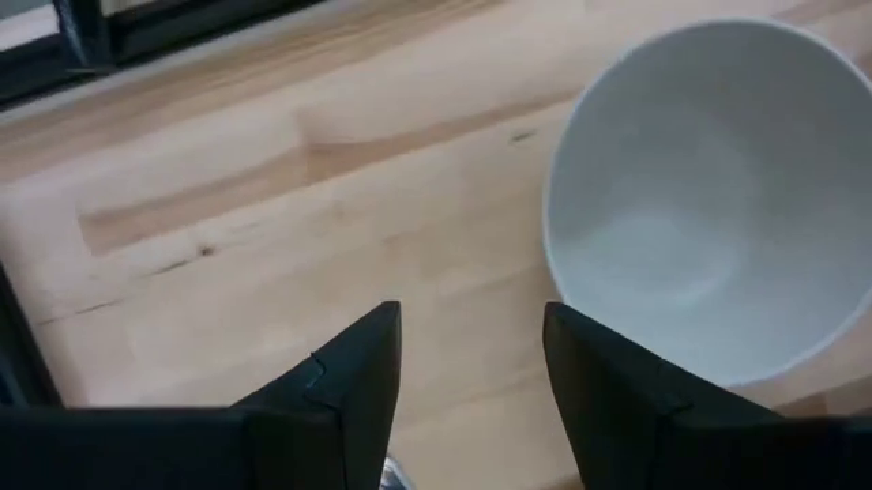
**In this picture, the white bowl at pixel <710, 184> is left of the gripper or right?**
right

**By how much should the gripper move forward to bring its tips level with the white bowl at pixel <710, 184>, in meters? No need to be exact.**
0.16m

